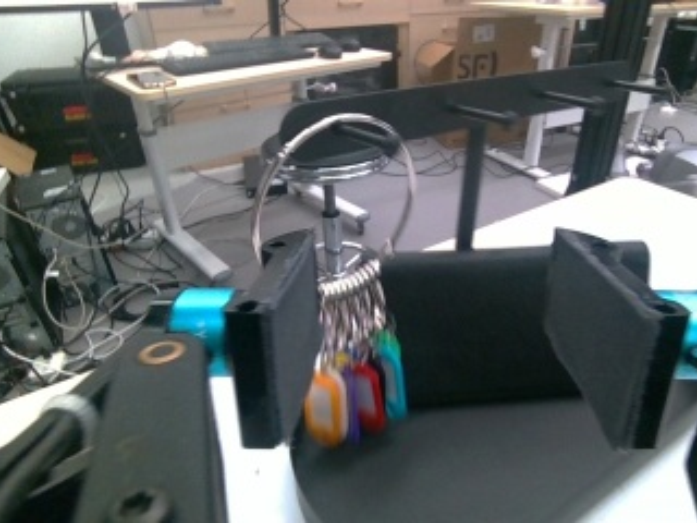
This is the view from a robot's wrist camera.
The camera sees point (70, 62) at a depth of 2.505m.
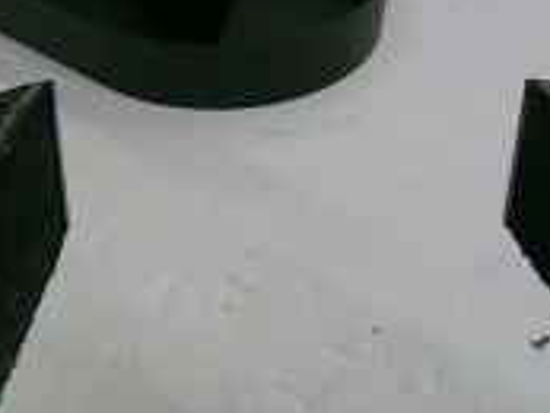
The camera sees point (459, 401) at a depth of 0.185m.
